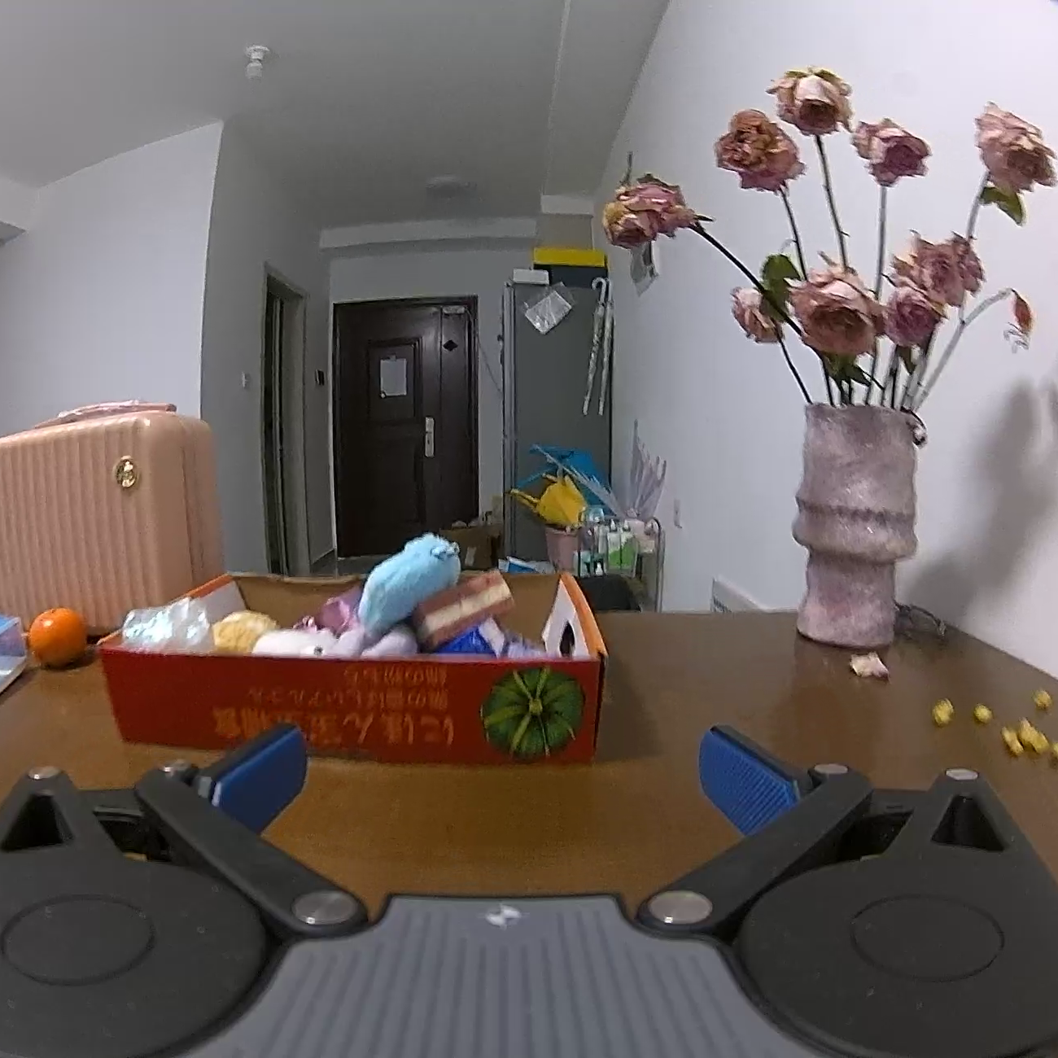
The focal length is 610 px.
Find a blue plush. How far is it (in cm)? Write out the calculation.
Location: (424, 567)
Endpoints: (358, 615), (455, 546)
Apparent span = sqrt((455 - 358)^2 + (615 - 546)^2) = 119 px
Physical span ≈ 8.5 cm
Depth = focal length * physical span / apparent span = 610 * 8.5 / 119 = 43.6 cm
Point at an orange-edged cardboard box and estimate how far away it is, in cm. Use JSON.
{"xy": [411, 710], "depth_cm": 33.7}
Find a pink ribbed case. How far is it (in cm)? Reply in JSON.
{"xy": [94, 512], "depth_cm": 50.5}
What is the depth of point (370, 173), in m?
3.096
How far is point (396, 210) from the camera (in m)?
3.751
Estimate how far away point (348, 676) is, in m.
0.331
